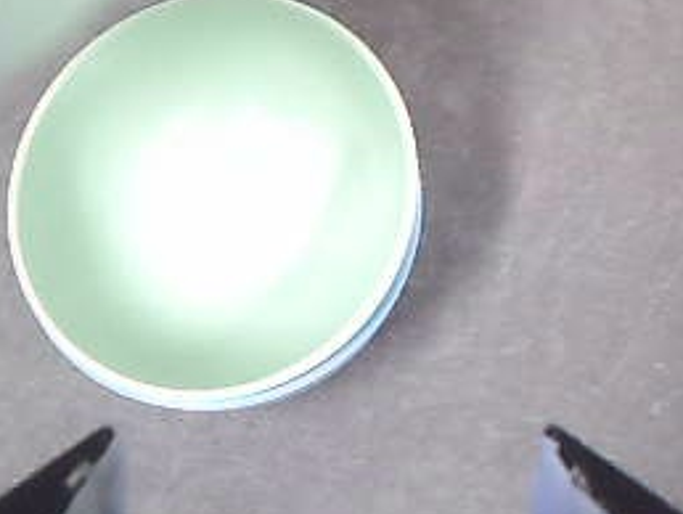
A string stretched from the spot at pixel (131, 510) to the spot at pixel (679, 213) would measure 0.22 meters.
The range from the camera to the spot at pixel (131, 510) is 0.41 meters.
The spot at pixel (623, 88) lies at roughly 0.44 meters from the camera.
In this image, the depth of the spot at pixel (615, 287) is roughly 0.42 meters.
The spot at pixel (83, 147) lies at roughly 0.41 meters from the camera.
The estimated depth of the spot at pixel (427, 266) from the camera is 0.43 meters.
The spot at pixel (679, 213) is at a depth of 0.42 meters.
